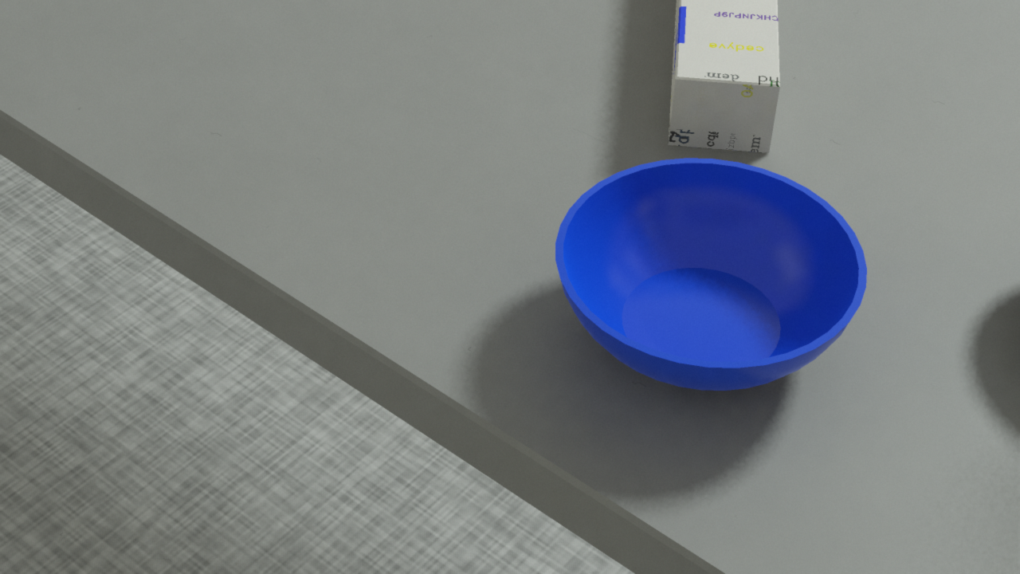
> Ignore everything else; how wide is the bowl located at (709, 272)? Roughly is fine.
About 11 cm.
> Quick one: depth of the bowl located at (709, 272)? Roughly is fine.
62 cm from the camera.
